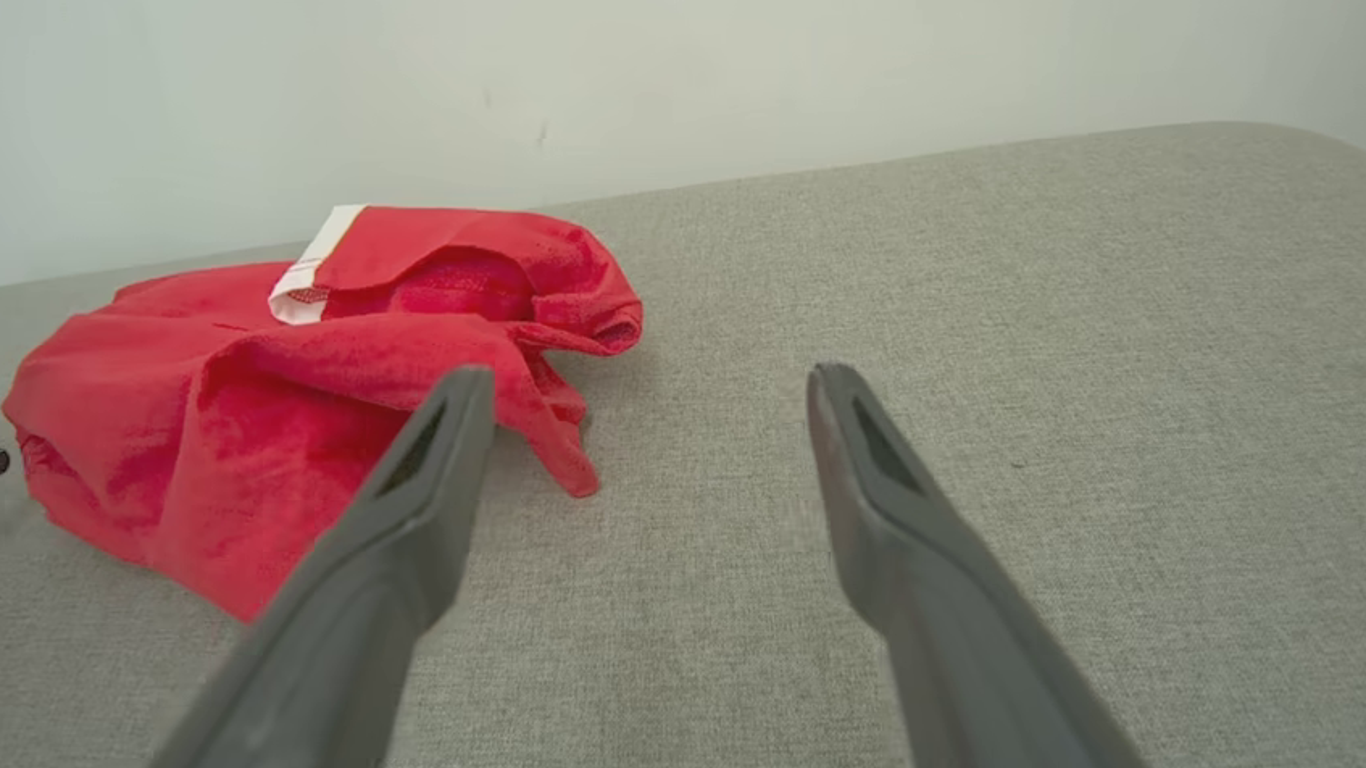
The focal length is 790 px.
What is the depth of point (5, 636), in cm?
25.2
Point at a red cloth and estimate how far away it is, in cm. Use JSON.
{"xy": [205, 417], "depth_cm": 22.0}
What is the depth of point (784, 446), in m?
0.266
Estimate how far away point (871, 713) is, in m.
0.196
